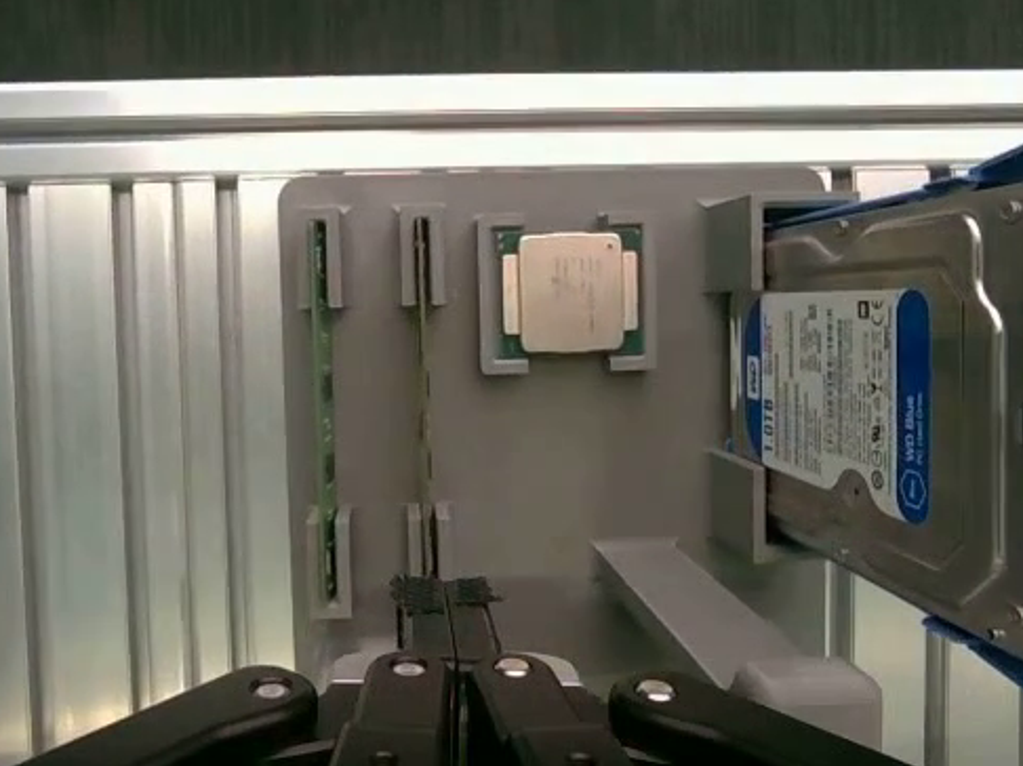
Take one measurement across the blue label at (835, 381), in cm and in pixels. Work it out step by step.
Physical size ≈ 5.7 cm
Opposite edges: (835, 291), (835, 487)
Size in pixels = 487 − 291 = 196 px
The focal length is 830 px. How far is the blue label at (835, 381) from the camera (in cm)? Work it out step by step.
Depth = focal length × physical size ÷ size in pixels = 830 × 5.7 ÷ 196 = 24.1 cm
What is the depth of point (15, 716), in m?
0.321
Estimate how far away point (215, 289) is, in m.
0.317
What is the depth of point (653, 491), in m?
0.317
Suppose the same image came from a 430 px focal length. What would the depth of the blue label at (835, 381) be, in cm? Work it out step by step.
Depth = focal length × physical size ÷ size in pixels = 430 × 5.7 ÷ 196 = 12.5 cm
